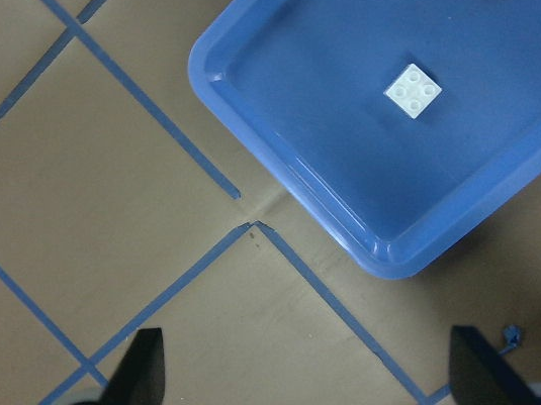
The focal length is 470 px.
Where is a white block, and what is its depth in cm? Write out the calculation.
Position in the image: (413, 91)
Edges: (398, 77), (428, 105)
Span in pixels = √((428 - 398)² + (105 - 77)²) = 41 px
Actual span ≈ 3.3 cm
Distance = focal length · actual span / span in pixels = 470 · 3.3 / 41 = 37.8 cm
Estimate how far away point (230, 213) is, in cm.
43.4
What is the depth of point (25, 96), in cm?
44.3
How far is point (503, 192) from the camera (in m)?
0.365
